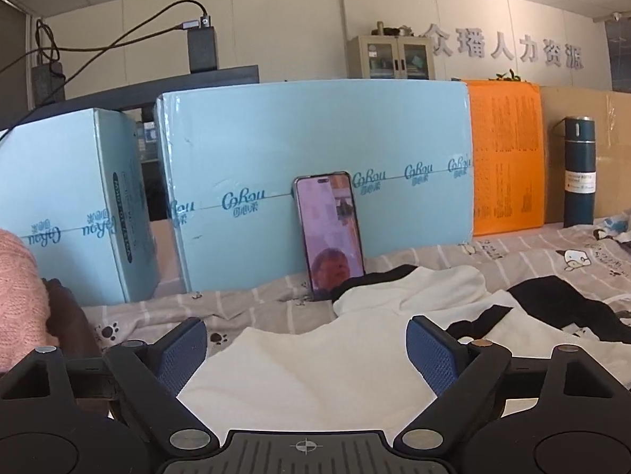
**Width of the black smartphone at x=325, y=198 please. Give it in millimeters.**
74

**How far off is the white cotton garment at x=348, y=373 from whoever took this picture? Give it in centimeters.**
32.4

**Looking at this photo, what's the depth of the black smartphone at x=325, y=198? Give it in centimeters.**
49.9

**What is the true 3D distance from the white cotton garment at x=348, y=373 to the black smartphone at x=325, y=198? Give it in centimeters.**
23.9

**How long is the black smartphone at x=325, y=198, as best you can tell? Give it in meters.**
0.141

